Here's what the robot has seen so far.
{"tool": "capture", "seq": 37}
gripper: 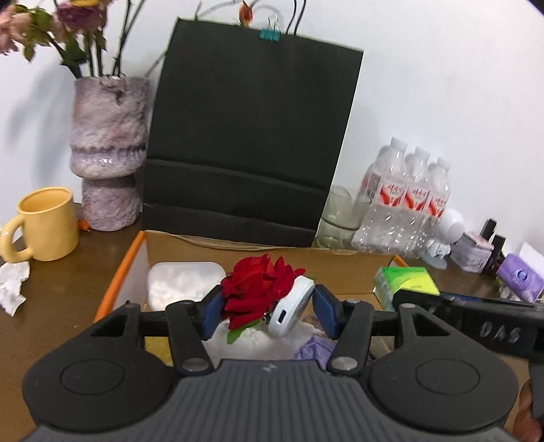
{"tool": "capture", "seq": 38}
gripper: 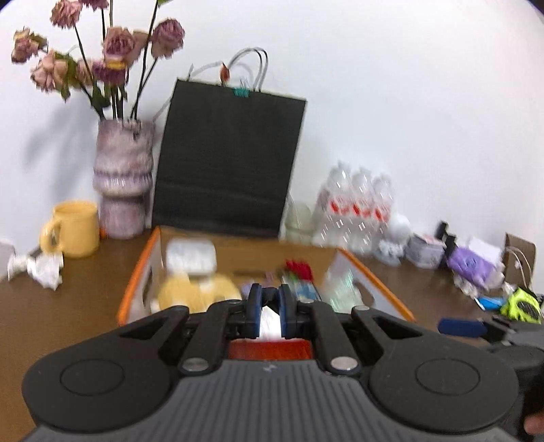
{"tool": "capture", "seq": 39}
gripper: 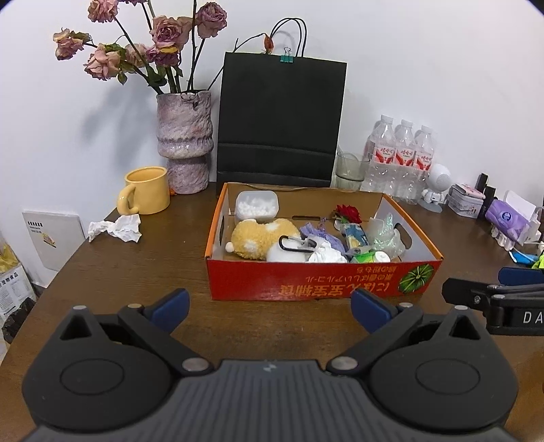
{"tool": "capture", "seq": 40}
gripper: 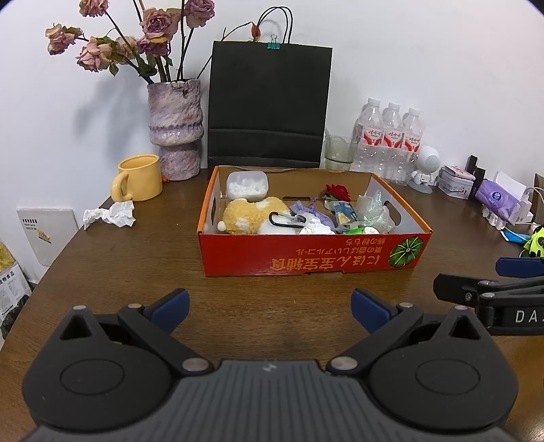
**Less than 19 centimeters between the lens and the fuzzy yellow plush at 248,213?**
No

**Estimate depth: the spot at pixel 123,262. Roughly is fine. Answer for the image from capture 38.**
39 centimeters

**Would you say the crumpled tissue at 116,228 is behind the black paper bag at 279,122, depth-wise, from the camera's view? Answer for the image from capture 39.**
No

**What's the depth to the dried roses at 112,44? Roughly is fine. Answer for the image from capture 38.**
25 centimeters

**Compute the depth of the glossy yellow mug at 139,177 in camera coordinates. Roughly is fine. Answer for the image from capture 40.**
46 centimeters

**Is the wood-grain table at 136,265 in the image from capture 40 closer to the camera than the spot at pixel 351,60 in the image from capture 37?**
No

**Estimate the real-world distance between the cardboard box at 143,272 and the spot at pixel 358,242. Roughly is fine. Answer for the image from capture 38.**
53 centimeters

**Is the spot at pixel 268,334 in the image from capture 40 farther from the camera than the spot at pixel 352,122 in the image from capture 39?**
No

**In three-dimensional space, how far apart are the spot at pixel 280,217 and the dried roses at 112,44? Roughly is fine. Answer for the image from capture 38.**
43 centimeters

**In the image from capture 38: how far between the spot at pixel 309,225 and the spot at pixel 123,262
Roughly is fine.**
41 centimeters

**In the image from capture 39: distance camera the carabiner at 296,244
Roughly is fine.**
35 centimeters

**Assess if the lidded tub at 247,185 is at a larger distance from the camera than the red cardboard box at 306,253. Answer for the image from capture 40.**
Yes

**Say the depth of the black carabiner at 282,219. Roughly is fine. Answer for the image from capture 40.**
36 centimeters

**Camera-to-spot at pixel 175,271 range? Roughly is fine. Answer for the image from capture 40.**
33 centimeters

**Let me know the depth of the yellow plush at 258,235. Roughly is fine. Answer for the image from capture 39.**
37 centimeters

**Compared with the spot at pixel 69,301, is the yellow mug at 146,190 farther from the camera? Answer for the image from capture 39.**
Yes

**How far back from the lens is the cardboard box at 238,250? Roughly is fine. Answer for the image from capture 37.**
28 centimeters

